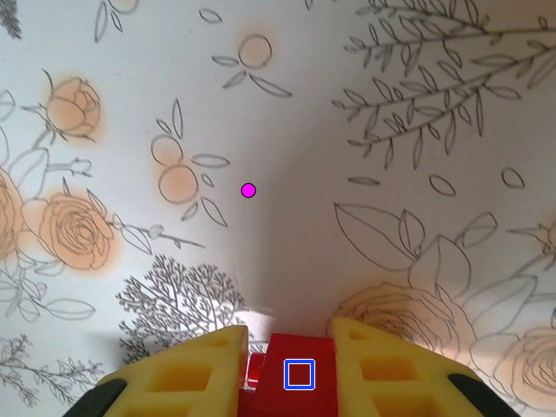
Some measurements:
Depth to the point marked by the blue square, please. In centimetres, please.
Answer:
I'd estimate 9 cm.
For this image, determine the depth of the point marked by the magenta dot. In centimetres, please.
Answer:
Roughly 9 cm from the viewpoint.
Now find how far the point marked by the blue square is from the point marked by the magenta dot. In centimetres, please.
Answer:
Close to 5 cm.
